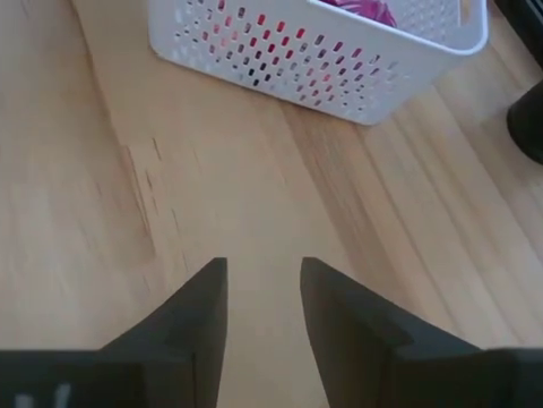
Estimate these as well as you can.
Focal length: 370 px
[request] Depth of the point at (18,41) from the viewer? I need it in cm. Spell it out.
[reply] Twenty-one centimetres
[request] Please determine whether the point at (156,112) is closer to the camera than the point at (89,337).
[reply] No
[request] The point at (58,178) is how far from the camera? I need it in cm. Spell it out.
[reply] Nineteen centimetres
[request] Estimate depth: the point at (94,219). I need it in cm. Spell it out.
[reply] Nineteen centimetres
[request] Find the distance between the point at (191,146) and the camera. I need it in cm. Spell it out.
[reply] Twenty-two centimetres
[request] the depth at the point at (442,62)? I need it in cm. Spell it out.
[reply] Twenty centimetres
